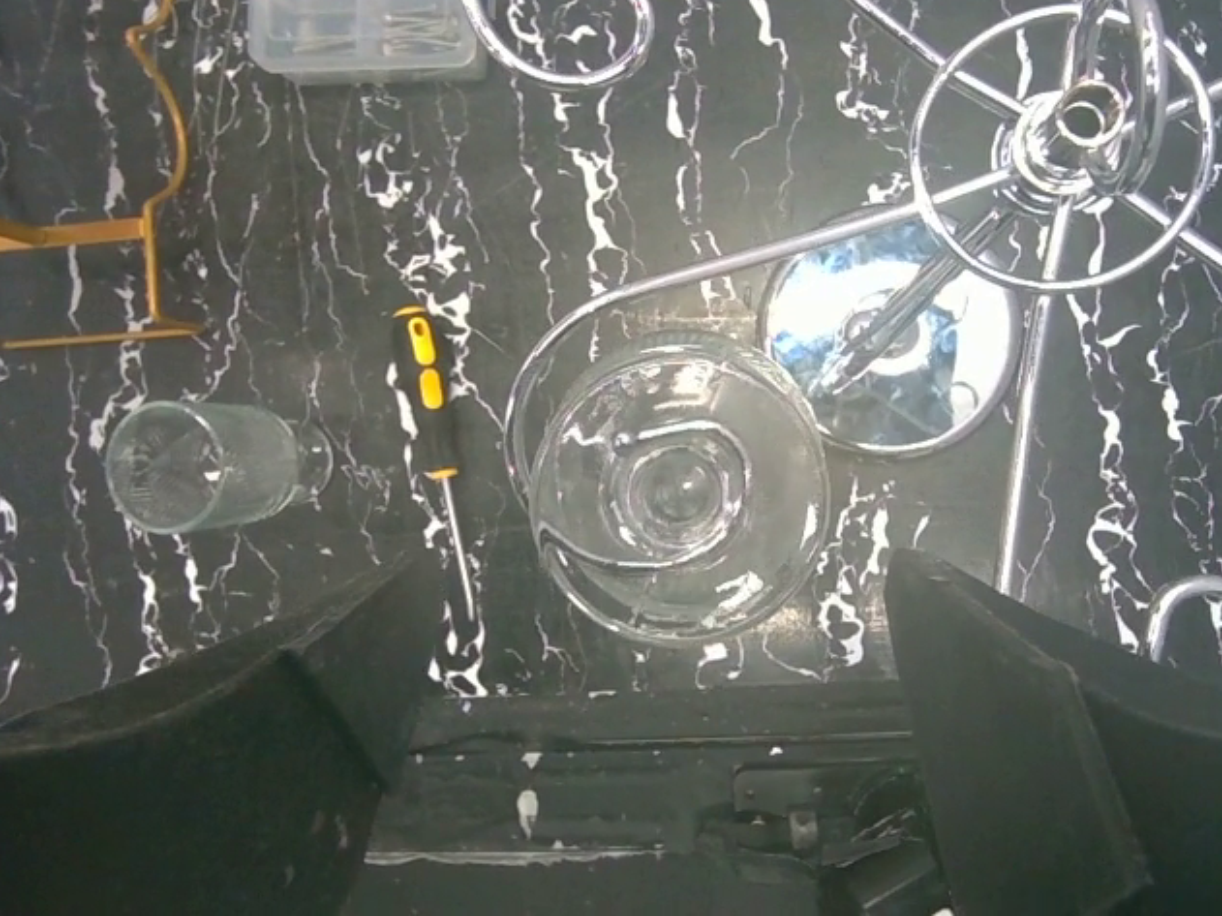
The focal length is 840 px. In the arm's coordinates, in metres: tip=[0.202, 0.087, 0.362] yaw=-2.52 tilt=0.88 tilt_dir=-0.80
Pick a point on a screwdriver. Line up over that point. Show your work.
Screwdriver: pixel (417, 345)
Spot straight below the gripper: (753, 485)
Offset right in the image ≈ -0.194 m
Offset up in the image ≈ 0.083 m
Image right, in the arm's axes = (cos(yaw), sin(yaw)) = (cos(-2.52), sin(-2.52)) = (-0.813, -0.582)
Image up, in the arm's axes = (-sin(yaw), cos(yaw)) = (0.582, -0.813)
Move = offset right * image right + offset up * image up = -0.194 * (-0.813, -0.582) + 0.083 * (0.582, -0.813) = (0.206, 0.045) m
Target = tip + move = (0.202, 0.087) + (0.206, 0.045) = (0.408, 0.132) m
Length of the move = sqrt(0.206^2 + 0.045^2) = 0.211 m
Already lined up (within 0.02 m)? 0.211 >= 0.02, so no
